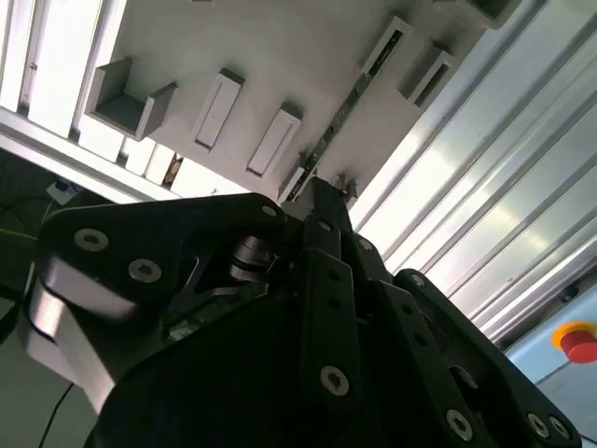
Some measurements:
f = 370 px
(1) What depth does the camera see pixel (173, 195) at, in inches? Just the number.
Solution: 12.5
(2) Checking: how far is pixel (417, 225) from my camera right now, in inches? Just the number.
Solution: 12.6
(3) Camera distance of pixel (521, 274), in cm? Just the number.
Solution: 34.1
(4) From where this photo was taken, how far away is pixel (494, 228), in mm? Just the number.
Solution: 316
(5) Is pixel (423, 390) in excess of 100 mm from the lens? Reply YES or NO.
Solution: NO
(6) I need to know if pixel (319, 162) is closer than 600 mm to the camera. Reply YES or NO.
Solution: YES
